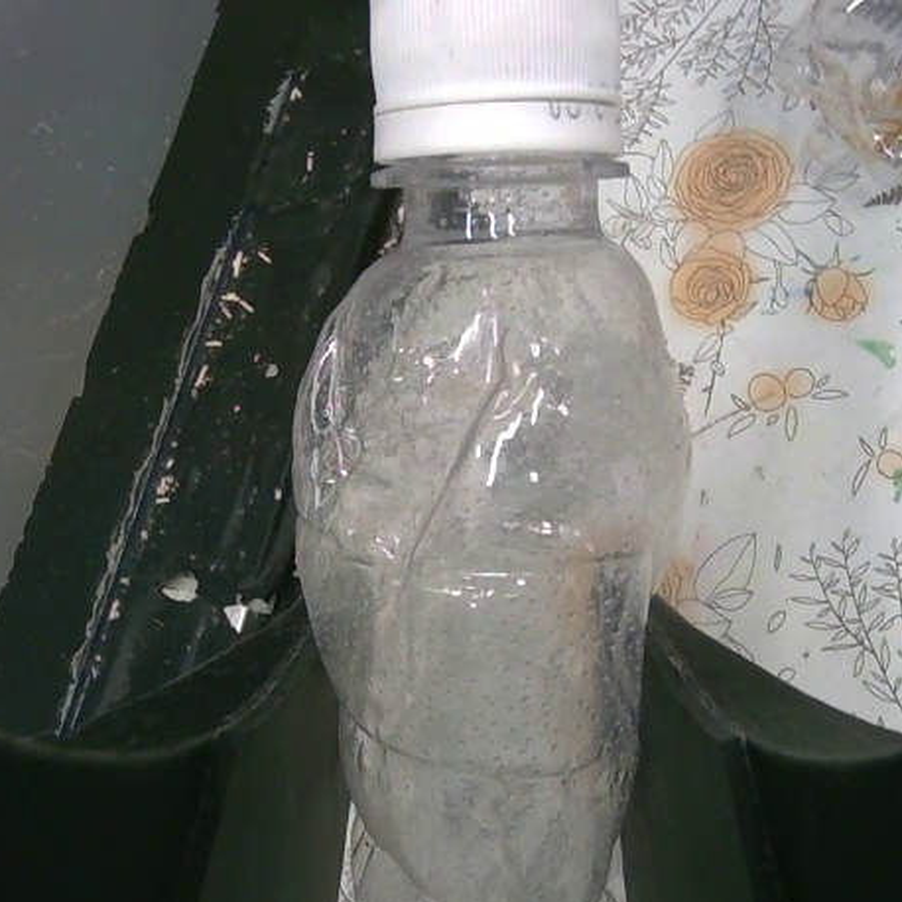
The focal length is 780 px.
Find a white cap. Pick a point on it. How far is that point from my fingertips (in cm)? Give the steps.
Where the fingertips would meet: pixel (487, 581), depth ≈ 14.9 cm
White cap: pixel (479, 77), depth ≈ 8.1 cm
Forward = object depth - fingertip depth = 8.1 - 14.9 = -6.8 cm
Right of the fingertips ≈ 0.0 cm
Down from the fingertips ≈ -6.2 cm
Straight-line distance = sqrt(forward^2 + right^2 + down^2) = sqrt((-6.8)^2 + 0.0^2 + (-6.2)^2) = 9.2 cm
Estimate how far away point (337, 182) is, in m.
0.33
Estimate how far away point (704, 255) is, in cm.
26.2
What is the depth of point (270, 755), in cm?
7.9
